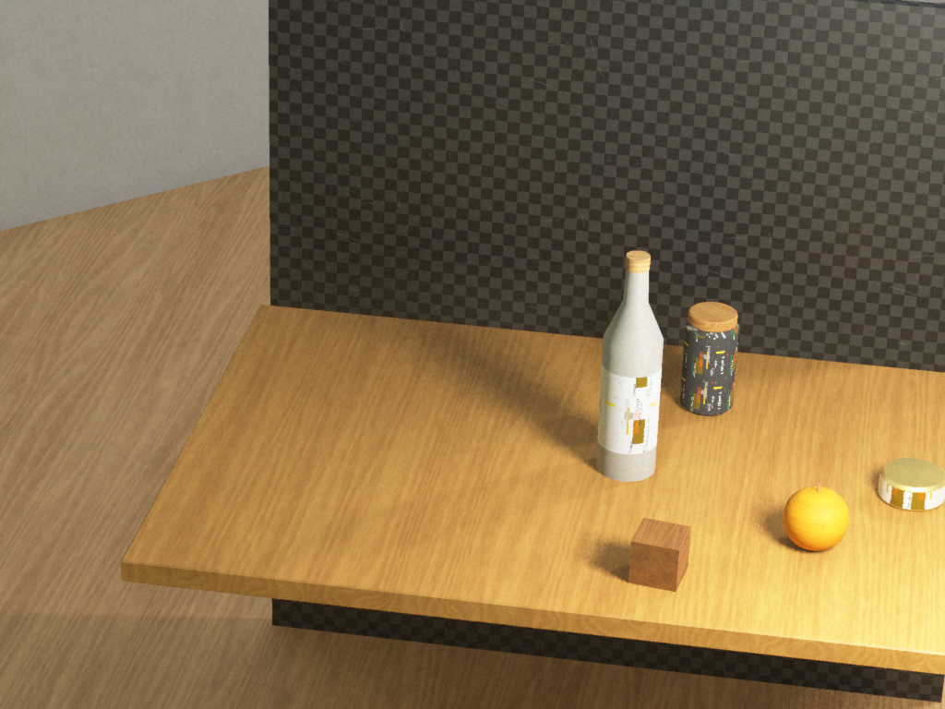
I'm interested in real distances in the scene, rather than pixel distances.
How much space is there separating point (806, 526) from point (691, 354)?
39.0 centimetres

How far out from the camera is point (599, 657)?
426.0 cm

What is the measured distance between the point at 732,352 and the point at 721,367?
0.084ft

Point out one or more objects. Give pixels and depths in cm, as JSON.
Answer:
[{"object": "jar", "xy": [709, 359], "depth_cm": 365.5}, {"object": "cube", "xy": [659, 554], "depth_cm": 328.6}]

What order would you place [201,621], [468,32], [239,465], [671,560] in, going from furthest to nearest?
[201,621] → [468,32] → [239,465] → [671,560]

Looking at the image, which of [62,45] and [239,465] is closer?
[239,465]

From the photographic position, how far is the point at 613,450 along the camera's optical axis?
352.2cm

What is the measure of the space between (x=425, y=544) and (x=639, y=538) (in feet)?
0.89

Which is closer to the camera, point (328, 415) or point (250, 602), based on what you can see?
point (328, 415)

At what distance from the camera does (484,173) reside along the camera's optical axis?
3.93 m

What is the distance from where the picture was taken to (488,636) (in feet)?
14.03

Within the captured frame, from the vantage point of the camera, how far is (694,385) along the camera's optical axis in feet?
12.07

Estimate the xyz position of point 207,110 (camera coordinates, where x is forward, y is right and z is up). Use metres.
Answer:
(5.804, -0.557, 0.512)

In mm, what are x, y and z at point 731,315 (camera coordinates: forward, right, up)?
(3656, 342, 52)

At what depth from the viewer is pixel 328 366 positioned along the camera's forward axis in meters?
3.80

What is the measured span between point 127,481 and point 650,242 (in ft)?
3.98

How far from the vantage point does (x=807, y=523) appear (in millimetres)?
3355

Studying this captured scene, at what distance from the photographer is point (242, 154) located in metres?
5.90
